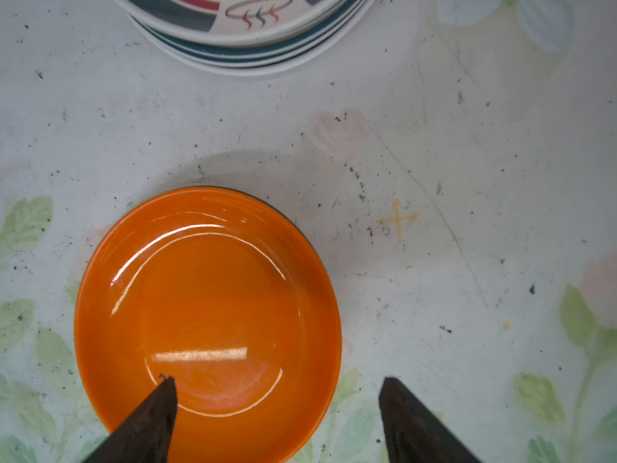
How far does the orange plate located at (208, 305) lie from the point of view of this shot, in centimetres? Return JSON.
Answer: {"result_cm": 15.8}
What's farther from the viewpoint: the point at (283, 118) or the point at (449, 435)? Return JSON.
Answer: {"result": "point at (283, 118)"}
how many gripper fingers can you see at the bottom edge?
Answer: two fingers
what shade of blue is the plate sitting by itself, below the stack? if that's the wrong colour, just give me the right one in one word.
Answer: orange
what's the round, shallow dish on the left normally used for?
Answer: it's normally used for serving food.
